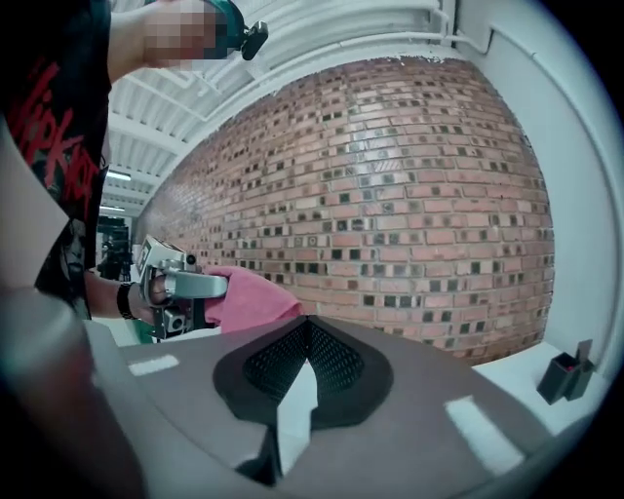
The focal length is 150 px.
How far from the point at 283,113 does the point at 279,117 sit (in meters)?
0.04

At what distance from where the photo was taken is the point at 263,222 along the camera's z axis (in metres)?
0.81

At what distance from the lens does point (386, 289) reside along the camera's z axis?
20.97 inches

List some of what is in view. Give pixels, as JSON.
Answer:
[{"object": "cloth", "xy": [256, 296]}]

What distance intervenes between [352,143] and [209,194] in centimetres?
119.2

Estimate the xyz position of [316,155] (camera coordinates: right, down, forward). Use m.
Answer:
(0.037, -0.464, 0.693)

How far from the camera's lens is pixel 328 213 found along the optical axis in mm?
653

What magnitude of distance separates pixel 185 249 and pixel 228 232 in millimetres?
801

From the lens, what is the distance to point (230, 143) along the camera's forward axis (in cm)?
104.5

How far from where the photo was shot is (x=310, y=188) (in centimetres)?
69.6

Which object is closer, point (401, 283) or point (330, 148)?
point (401, 283)

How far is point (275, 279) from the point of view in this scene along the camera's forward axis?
0.75 meters

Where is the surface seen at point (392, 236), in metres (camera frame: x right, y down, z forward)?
(0.329, -0.034, 0.535)

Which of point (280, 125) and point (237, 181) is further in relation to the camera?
point (237, 181)

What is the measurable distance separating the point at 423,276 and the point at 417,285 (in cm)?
4.1

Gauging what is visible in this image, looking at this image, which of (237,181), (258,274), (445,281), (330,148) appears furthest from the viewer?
(237,181)

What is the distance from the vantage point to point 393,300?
20.40 inches

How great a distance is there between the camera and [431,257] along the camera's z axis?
46.7 centimetres
